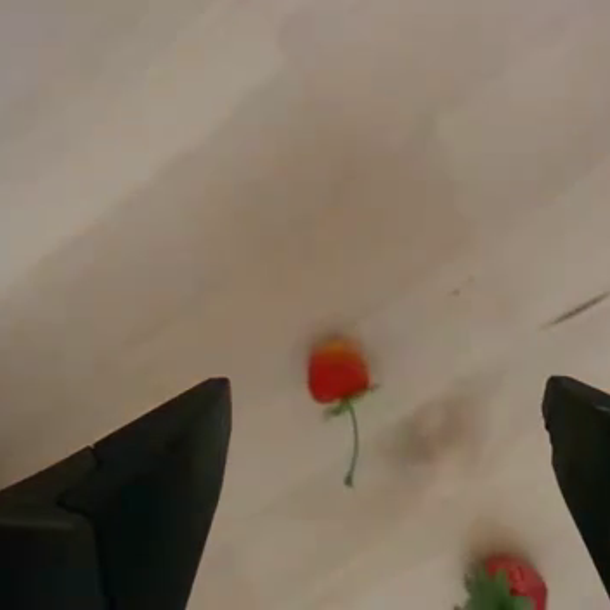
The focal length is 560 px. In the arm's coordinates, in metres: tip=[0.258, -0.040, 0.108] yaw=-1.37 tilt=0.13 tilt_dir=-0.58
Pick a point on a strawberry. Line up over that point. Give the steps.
Strawberry: at (338, 371)
Spot straight below the gripper: (321, 279)
Error right in the image ~ 0.006 m
Error up in the image ~ -0.035 m
Image right, in the arm's axes = (cos(yaw), sin(yaw)) = (cos(-1.37), sin(-1.37)) = (0.199, -0.980)
Image up, in the arm's axes = (-sin(yaw), cos(yaw)) = (0.980, 0.199)
Move = error right * image right + error up * image up = 0.006 * (0.199, -0.980) + (-0.035) * (0.980, 0.199) = (-0.033, -0.013) m
New position = tip + move = (0.258, -0.040) + (-0.033, -0.013) = (0.225, -0.053) m
Distance to move = sqrt((-0.033)**2 + (-0.013)**2) = 0.035 m
Lined up before moving (within 0.02 m)? 0.035 >= 0.02, so no
